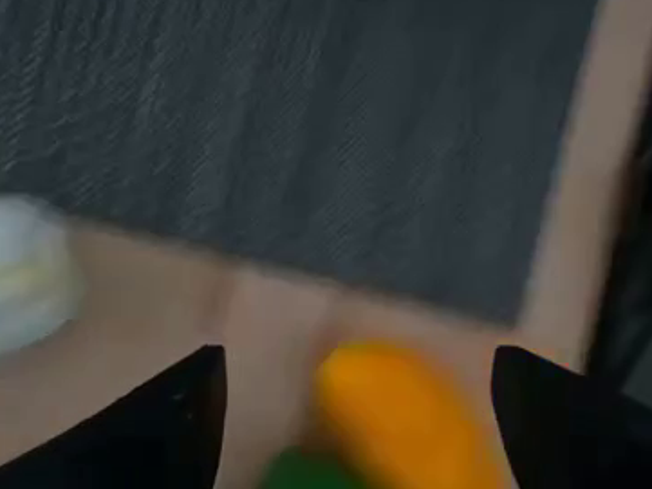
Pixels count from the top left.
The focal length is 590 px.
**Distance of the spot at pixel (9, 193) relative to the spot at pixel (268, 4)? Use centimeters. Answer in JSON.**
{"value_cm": 13.5}

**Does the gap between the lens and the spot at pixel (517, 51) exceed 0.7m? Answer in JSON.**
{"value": false}

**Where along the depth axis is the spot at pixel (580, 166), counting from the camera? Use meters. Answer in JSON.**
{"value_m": 0.320}

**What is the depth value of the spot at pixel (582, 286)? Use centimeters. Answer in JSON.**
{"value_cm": 32.3}

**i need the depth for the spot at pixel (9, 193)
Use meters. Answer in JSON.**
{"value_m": 0.228}

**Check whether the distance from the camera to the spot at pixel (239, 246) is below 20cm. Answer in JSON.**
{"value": false}

